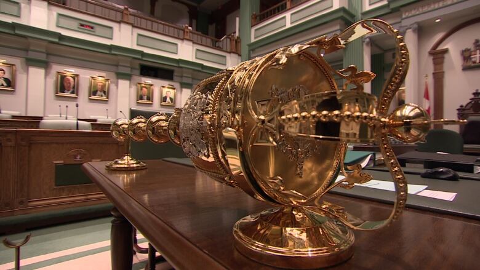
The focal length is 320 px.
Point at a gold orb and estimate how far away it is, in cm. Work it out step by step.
Location: (409, 123)
Endpoints: (388, 125), (429, 120)
Size in pixels = √((429 − 388)² + (125 − 120)²) = 41 px
Physical size ≈ 6.3 cm
Depth = focal length × physical size ÷ size in pixels = 320 × 6.3 ÷ 41 = 49.2 cm
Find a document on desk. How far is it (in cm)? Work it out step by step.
Location: (387, 185)
Endpoints: (336, 179), (428, 186)
Size in pixels = √((428 − 336)² + (186 − 179)²) = 92 px
Physical size ≈ 26.2 cm
Depth = focal length × physical size ÷ size in pixels = 320 × 26.2 ÷ 92 = 91.1 cm
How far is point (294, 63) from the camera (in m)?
0.59
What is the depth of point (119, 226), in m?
0.98
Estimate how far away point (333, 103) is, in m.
0.49
